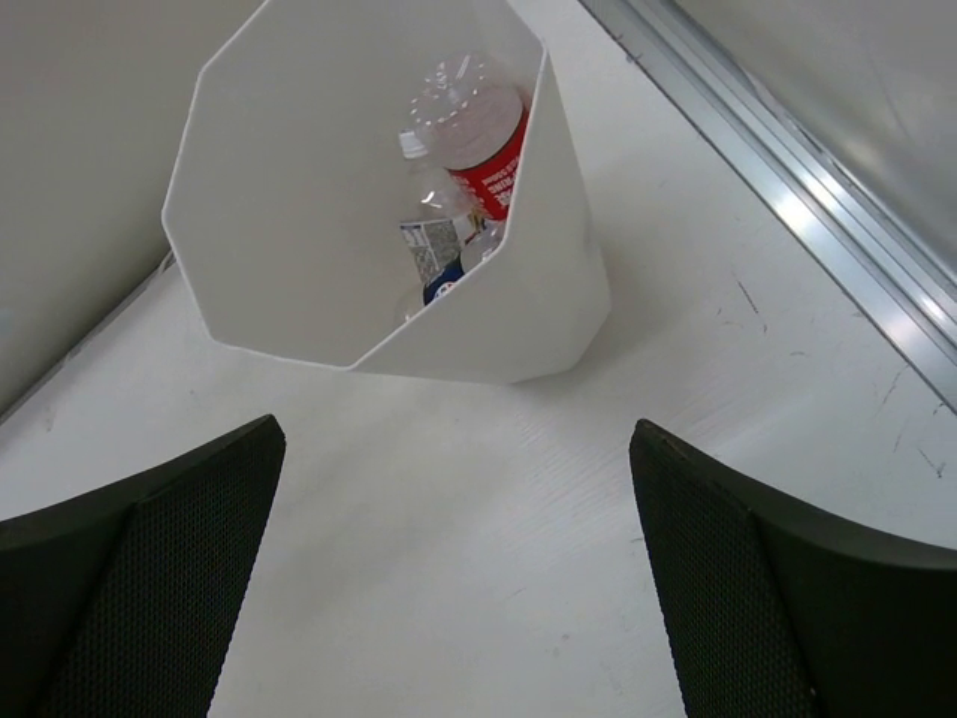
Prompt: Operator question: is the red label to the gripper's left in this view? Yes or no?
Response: no

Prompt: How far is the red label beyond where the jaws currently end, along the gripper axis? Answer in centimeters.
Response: 23.2cm

